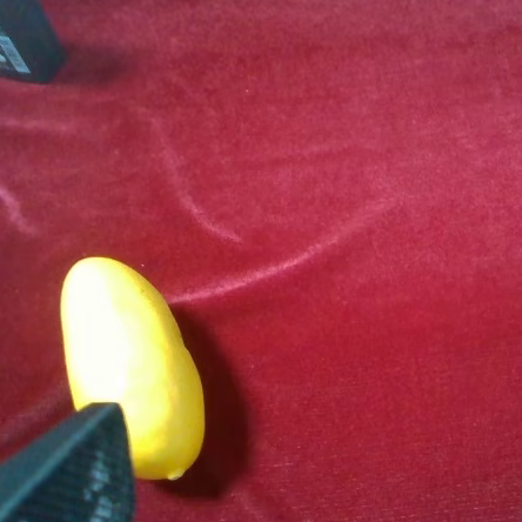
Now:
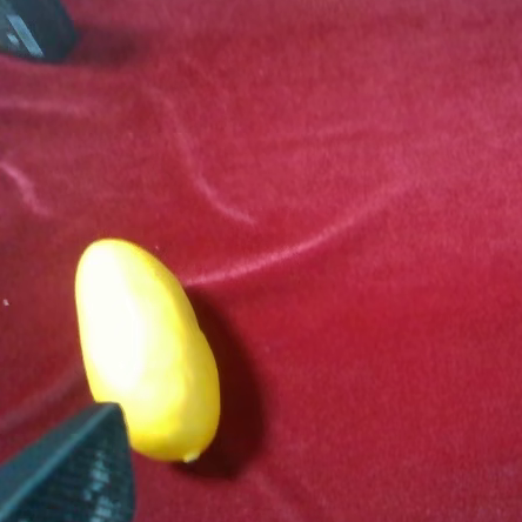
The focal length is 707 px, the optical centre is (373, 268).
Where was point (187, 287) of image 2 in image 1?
[172, 305]
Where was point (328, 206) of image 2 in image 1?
[313, 224]
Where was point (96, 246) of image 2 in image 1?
[82, 264]
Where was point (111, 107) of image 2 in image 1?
[97, 126]
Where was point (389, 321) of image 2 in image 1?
[374, 338]
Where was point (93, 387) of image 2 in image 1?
[78, 405]
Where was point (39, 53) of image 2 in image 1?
[27, 73]
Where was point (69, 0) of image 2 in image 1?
[57, 20]
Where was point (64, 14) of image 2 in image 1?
[51, 34]
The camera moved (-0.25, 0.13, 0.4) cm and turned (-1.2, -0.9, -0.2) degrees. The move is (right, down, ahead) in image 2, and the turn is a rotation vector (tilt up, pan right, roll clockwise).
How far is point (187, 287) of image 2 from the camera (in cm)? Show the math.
In image 1: (172, 305)
Lens distortion: small
Without the rotation = (172, 305) rotated by (1.2, 0.9, 0.2) degrees = (184, 289)
Shift in x = 184 - 187 = -3 px, too small to triangulate
Estimated depth: about 41.5 cm
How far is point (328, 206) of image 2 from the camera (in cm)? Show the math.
In image 1: (313, 224)
Lens distortion: small
Without the rotation = (313, 224) rotated by (1.2, 0.9, 0.2) degrees = (324, 209)
Shift in x = 324 - 328 = -4 px, too small to triangulate
Estimated depth: about 43.9 cm
